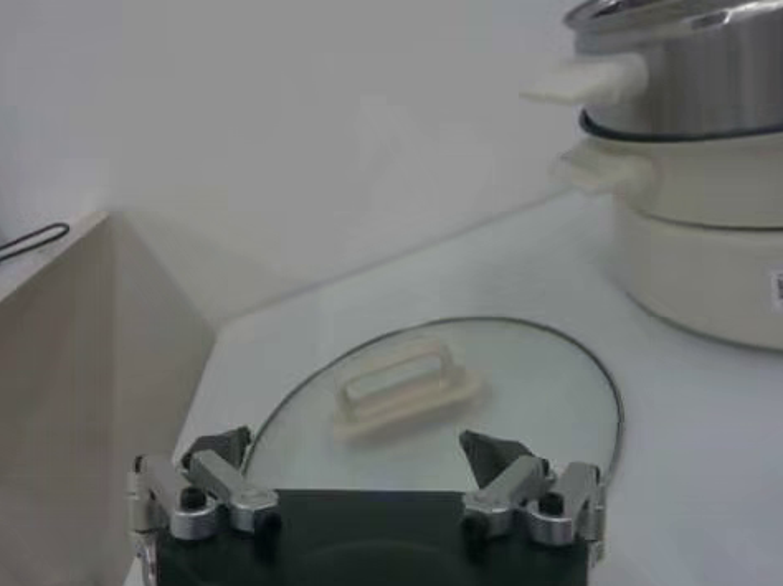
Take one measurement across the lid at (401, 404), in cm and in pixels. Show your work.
Real size ≈ 27.3 cm
Endpoints: (281, 404), (620, 404)
Apparent size = 620 - 281 = 339 px
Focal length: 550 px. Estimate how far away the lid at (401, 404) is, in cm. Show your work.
Depth = focal length × real size / apparent size = 550 × 27.3 / 339 = 44.3 cm
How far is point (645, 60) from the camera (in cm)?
29.3
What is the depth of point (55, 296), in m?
0.701
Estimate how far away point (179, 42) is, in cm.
58.6
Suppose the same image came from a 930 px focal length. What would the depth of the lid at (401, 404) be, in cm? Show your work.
Depth = focal length × real size / apparent size = 930 × 27.3 / 339 = 74.9 cm
